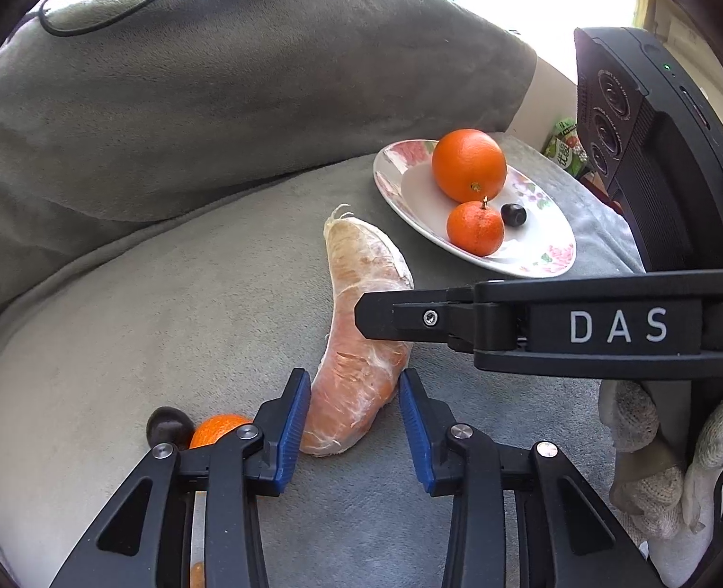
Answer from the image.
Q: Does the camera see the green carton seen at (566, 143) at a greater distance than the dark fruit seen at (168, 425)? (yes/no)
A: Yes
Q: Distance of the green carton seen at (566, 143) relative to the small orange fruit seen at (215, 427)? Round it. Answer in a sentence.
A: The direct distance between the small orange fruit seen at (215, 427) and the green carton seen at (566, 143) works out to 93 cm.
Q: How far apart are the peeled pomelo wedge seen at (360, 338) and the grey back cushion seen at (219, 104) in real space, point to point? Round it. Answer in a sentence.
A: The Euclidean distance from the peeled pomelo wedge seen at (360, 338) to the grey back cushion seen at (219, 104) measures 17 cm.
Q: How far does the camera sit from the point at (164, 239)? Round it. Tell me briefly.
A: The scene depth at the point at (164, 239) is 17 cm.
